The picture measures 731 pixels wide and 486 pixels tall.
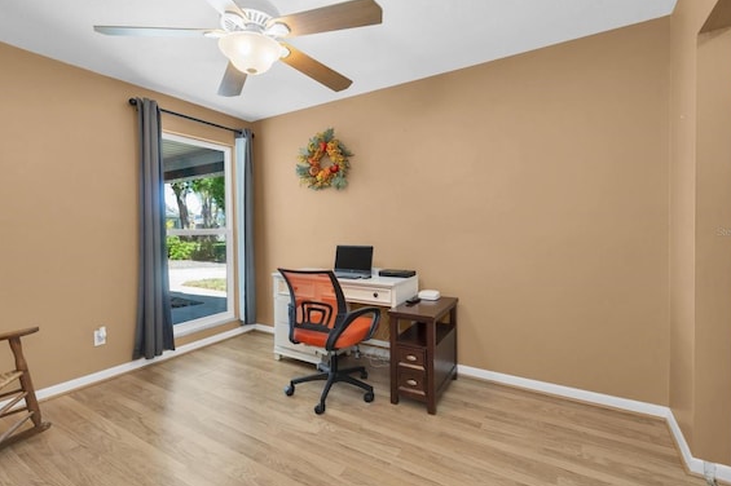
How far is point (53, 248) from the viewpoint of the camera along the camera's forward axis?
241 centimetres

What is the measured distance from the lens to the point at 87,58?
2.37 m

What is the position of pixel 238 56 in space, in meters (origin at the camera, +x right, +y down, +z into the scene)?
(-0.62, -0.90, 1.57)

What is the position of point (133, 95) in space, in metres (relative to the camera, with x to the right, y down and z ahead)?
(-2.05, -1.31, 2.84)

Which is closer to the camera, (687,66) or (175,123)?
(687,66)

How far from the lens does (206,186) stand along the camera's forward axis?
3686 millimetres

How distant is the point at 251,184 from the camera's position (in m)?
3.84

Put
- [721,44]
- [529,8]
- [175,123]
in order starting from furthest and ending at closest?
[175,123] → [529,8] → [721,44]

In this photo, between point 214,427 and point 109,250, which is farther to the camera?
point 109,250

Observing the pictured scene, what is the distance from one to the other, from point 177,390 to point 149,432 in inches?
20.8

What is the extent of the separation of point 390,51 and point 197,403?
2.89 metres

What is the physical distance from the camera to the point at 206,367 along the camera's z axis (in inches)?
117

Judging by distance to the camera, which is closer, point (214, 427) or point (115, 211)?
point (214, 427)

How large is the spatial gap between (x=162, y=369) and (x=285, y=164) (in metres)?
2.32

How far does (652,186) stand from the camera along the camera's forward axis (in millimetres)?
2198

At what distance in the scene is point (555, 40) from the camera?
2.36 m

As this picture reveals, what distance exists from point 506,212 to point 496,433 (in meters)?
1.49

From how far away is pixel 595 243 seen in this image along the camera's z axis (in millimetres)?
2359

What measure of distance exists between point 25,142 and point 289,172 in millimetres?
2131

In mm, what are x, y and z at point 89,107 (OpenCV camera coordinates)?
(-2216, -1087, 2558)

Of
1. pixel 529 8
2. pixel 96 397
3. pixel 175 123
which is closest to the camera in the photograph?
pixel 529 8

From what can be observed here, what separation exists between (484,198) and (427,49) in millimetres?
1186

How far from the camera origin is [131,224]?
2.86 metres
